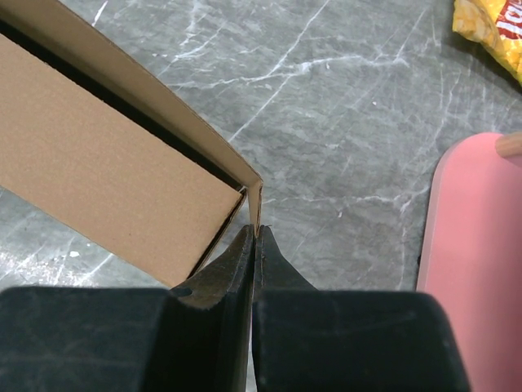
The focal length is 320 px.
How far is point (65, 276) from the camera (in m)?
0.315
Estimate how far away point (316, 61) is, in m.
0.399
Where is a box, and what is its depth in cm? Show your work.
Position in the image: (86, 114)
Opposite edges: (49, 213), (156, 78)
Size in the image = √((156 - 49)² + (213 - 78)²) = 172 px
Real size ≈ 8.3 cm
Distance = focal length · real size / size in the image = 320 · 8.3 / 172 = 15.4 cm
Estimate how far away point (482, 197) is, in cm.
40.4
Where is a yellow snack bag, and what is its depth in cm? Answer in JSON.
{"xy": [488, 22], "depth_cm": 41.0}
